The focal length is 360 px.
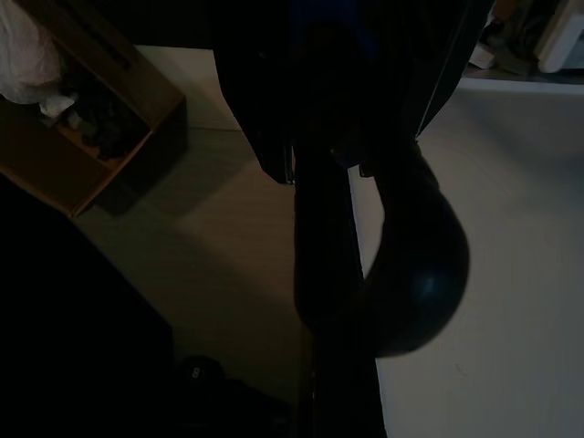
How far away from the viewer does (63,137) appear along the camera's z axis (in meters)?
0.715

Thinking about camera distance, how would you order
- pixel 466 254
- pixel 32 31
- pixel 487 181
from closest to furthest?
pixel 466 254 < pixel 487 181 < pixel 32 31

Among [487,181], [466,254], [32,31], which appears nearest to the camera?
[466,254]

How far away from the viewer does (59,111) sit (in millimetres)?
646

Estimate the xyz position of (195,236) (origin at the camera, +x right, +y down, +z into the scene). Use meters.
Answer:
(-0.236, 0.031, 0.871)

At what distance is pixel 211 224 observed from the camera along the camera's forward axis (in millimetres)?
853

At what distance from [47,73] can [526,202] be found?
2.234 feet

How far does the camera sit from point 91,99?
2.129ft

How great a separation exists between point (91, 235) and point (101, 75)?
1.542 feet

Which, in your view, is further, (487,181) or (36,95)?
(36,95)

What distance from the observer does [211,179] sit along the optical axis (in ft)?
2.630

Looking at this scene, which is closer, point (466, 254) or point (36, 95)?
point (466, 254)

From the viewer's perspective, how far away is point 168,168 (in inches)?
31.23

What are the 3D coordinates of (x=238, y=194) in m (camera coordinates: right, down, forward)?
(-0.123, -0.066, 0.814)

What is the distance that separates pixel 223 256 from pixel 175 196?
7.43 inches

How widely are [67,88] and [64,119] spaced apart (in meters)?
0.093

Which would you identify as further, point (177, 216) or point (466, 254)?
point (177, 216)

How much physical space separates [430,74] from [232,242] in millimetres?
832

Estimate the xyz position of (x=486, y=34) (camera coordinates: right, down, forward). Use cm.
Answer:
(31.9, -31.3, 58.4)

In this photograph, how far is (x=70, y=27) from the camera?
0.524 meters

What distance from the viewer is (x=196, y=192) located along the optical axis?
817 mm

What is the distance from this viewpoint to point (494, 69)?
24.01 inches

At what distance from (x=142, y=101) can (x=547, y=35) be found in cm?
65.6
